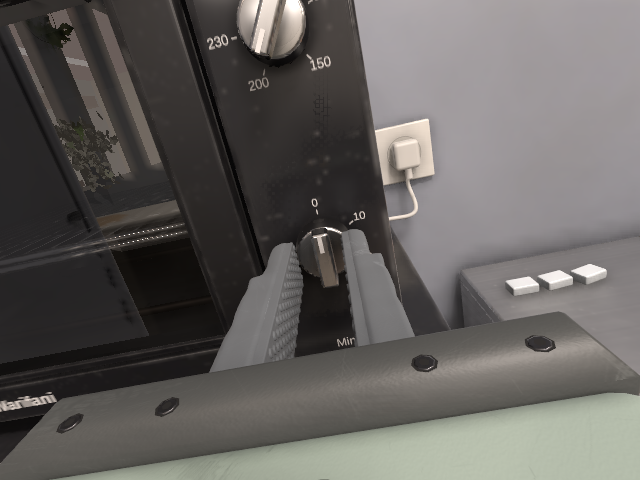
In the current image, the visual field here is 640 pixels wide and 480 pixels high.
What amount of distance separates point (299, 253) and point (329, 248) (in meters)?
0.020

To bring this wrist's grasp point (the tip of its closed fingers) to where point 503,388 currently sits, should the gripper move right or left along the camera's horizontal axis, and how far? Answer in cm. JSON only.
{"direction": "right", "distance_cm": 2.8}

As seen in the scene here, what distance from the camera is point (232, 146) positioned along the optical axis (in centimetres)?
18.4

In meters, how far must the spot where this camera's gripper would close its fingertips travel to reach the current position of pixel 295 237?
0.023

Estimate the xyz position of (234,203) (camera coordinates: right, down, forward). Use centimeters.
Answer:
(-4.6, -2.0, 19.2)

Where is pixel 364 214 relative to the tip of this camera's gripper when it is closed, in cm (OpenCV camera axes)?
(2.4, -2.3, 0.9)

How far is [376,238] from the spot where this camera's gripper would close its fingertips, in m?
0.036

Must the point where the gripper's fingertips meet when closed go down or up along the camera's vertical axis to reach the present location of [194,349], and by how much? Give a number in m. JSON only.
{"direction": "down", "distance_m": 0.062}

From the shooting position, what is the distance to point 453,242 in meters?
0.584

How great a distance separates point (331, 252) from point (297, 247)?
0.021m

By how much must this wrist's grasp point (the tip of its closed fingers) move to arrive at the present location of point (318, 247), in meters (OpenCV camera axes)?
(-0.002, -0.006, -0.010)

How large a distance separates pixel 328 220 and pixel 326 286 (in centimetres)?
3.6

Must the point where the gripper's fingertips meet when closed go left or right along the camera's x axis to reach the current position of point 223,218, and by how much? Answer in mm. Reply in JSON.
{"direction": "left", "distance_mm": 54}

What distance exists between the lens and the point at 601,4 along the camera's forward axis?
46.7 cm

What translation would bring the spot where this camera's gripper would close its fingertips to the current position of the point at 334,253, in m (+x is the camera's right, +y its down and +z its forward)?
(0.007, -0.002, 0.002)

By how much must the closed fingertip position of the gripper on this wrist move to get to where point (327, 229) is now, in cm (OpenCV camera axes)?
(0.3, -1.5, -0.2)

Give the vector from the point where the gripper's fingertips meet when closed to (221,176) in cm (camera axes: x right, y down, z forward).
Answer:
(-5.3, -4.3, 0.1)

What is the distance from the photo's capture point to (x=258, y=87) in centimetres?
17.3

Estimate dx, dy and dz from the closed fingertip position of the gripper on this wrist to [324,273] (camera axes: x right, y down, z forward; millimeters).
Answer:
(1, 8, -6)

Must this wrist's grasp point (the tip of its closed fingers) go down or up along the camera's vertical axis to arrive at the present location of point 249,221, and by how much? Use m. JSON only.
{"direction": "up", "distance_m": 0.020}
